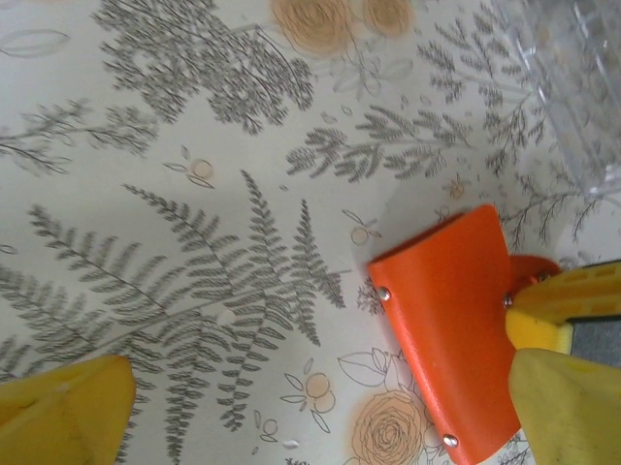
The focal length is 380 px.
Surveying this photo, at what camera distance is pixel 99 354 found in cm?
12.8

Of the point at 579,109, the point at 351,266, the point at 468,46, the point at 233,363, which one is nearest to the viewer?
the point at 233,363

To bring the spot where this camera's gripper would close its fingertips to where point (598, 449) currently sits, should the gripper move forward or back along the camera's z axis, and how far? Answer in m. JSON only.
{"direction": "back", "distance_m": 0.028}

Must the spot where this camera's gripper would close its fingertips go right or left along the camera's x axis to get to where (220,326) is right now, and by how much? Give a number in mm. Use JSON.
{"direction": "left", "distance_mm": 37}

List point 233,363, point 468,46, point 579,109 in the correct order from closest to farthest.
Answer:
point 233,363 → point 468,46 → point 579,109

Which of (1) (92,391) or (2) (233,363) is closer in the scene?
(1) (92,391)

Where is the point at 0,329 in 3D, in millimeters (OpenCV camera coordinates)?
(-98, 30, 118)

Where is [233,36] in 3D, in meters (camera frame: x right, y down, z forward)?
(-0.033, -0.082, 0.156)

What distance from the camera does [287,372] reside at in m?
0.153

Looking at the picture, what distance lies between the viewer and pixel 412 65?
0.192 meters

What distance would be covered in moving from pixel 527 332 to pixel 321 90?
0.139 m

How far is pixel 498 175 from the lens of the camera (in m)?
0.210

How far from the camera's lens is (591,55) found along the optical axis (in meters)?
0.255

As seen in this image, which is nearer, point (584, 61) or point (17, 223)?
point (17, 223)

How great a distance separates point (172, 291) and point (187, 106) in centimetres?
7.1

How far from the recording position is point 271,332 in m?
0.152

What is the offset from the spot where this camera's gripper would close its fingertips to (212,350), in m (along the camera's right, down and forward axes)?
(-0.040, 0.010, 0.049)

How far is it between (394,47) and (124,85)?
5.01 inches

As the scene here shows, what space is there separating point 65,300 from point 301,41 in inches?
5.51

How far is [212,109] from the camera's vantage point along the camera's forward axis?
15.0 centimetres

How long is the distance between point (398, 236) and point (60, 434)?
0.477 ft

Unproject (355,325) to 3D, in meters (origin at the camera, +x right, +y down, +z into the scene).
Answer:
(0.018, 0.041, 0.167)

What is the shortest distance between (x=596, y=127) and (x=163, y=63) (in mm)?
270

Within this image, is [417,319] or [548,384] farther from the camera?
[417,319]

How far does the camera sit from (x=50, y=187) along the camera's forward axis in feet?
0.413

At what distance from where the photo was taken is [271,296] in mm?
153

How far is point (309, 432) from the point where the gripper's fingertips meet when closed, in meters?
0.078
